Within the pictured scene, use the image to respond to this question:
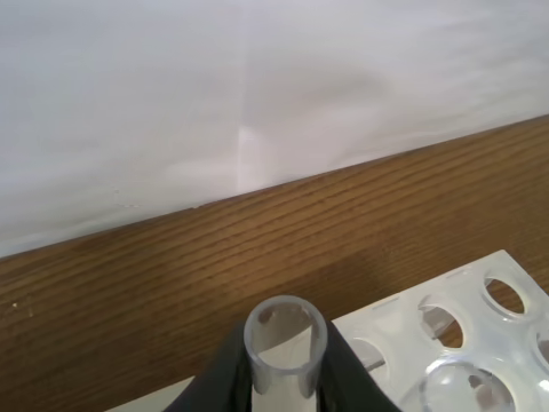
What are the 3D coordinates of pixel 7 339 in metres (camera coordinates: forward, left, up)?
(0.201, 0.144, -0.072)

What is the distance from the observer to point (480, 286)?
0.13m

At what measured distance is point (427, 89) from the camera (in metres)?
0.29

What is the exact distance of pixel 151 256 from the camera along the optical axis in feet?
0.79

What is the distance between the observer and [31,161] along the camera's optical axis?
0.20 metres

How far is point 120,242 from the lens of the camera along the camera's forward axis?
0.25 metres

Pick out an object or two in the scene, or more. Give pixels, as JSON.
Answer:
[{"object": "upright test tube", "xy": [285, 335]}]

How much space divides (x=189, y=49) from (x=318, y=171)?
5.71 inches

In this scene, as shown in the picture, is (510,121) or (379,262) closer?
(379,262)

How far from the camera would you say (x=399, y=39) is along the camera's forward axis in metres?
0.24

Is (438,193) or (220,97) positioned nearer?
(220,97)

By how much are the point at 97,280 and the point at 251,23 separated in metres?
0.17

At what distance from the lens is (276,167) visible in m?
0.28

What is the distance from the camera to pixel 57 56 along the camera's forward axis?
0.565 feet

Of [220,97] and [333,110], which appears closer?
[220,97]

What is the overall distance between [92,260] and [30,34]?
132 mm

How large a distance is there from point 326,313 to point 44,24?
0.666ft

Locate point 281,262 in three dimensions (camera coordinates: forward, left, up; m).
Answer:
(0.243, -0.005, -0.037)
